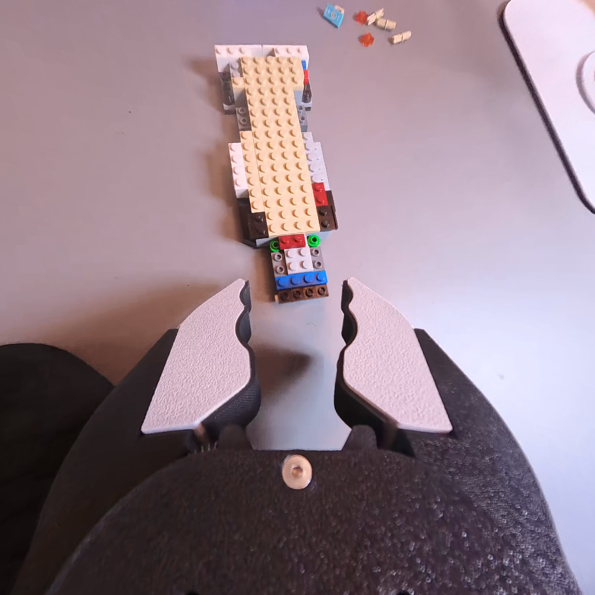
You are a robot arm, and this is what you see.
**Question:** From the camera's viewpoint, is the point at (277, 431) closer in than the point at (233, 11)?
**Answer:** yes

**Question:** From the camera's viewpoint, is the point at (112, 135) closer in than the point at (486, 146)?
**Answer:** yes

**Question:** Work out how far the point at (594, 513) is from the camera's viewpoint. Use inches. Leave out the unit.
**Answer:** 6

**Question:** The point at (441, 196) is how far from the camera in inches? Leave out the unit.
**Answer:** 8

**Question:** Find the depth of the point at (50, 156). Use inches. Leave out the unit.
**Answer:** 6

